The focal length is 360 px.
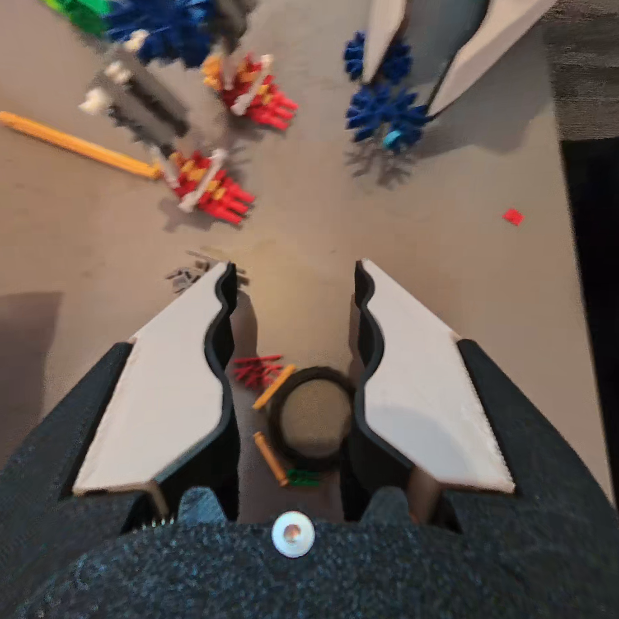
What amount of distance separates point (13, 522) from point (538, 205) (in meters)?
0.238

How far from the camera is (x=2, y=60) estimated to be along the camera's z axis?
0.622 feet

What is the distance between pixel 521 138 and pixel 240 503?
23.9cm

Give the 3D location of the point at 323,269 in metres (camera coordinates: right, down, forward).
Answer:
(0.007, -0.020, 0.183)

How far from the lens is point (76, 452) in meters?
0.066

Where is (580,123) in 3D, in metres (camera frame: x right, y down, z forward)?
(0.781, -0.539, 1.061)

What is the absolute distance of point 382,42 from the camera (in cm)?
15.9

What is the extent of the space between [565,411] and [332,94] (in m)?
0.203

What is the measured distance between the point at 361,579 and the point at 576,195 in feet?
1.079

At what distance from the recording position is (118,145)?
7.35 inches

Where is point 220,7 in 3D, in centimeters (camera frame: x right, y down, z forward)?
(-3.3, -11.2, 13.2)

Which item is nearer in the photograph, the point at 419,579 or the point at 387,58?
the point at 419,579

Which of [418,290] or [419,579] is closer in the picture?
[419,579]

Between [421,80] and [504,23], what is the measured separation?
6.7 centimetres

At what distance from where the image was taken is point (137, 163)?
0.589ft

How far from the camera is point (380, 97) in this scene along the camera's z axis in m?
0.171

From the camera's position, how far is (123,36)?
12.1 cm

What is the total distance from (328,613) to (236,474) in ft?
0.426

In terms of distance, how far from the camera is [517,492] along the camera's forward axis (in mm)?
62

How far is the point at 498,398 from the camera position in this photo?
3.08 inches
